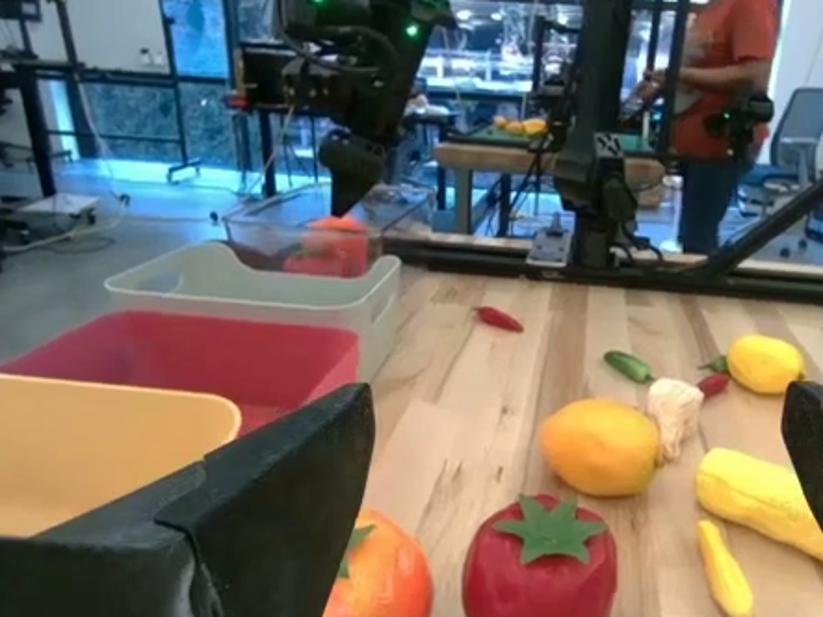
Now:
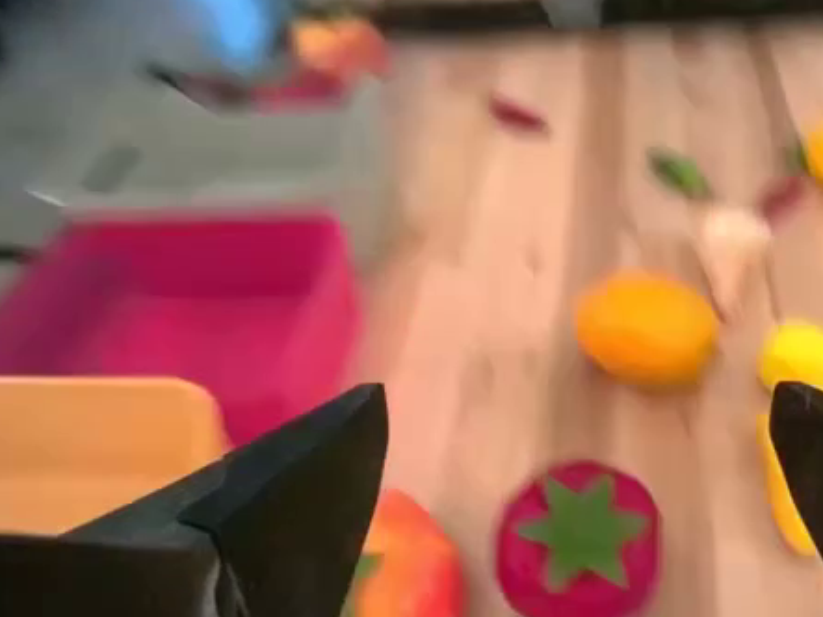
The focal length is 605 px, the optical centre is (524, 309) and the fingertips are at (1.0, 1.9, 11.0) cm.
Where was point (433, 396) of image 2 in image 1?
[409, 487]
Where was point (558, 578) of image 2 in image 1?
[530, 559]
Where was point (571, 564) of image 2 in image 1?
[542, 548]
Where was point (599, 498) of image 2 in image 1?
[565, 513]
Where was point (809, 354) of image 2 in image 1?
[736, 467]
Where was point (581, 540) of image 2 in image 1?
[551, 537]
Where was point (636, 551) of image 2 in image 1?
[597, 546]
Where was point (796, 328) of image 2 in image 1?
[725, 452]
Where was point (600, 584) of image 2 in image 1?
[570, 562]
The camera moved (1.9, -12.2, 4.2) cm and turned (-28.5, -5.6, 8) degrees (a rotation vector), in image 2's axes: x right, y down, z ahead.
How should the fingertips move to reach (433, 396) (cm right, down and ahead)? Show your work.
Same point in image 1: (409, 487)
Lens distortion: small
With the camera's turn undone = (409, 487) rotated by (28.5, 5.6, -8) degrees = (476, 189)
Disparity in y = 189 - 396 = -207 px
Pixels from centre = 189 - 309 = -120 px
Depth = (focal length * move down - pixels from centre * move ahead) / disparity = (605 * (-12.2) - (-120) * 4.2) / (-207) = (-7381 - (-504)) / (-207) = -6877 / (-207) = 33.2 cm
Right of the camera = (x - centre x) * depth / focal length = (433 - 524) * 33.2 / 605 = -5.0 cm
Down from the camera = (y - centre y) * depth / focal length = (396 - 309) * 33.2 / 605 = 4.8 cm
From the fingertips = (right, down, depth) - fingertips = (-5.0, 4.8, 33.2) - (1.0, 1.9, 11.0) = (-6.0, 2.9, 22.2) cm
Is that point where the fingertips would close? no
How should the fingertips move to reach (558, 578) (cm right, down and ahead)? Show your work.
Same point in image 1: (530, 559)
Lens distortion: small
With the camera's turn undone = (530, 559) rotated by (28.5, 5.6, -8) degrees = (600, 239)
Disparity in y = 239 - 578 = -339 px
Pixels from centre = 239 - 309 = -70 px
Depth = (focal length * move down - pixels from centre * move ahead) / disparity = (605 * (-12.2) - (-70) * 4.2) / (-339) = (-7381 - (-294)) / (-339) = -7087 / (-339) = 20.9 cm
Right of the camera = (x - centre x) * depth / focal length = (558 - 524) * 20.9 / 605 = 1.2 cm
Down from the camera = (y - centre y) * depth / focal length = (578 - 309) * 20.9 / 605 = 9.3 cm
From the fingertips = (right, down, depth) - fingertips = (1.2, 9.3, 20.9) - (1.0, 1.9, 11.0) = (0.2, 7.4, 9.9) cm
Is that point where the fingertips would close? no
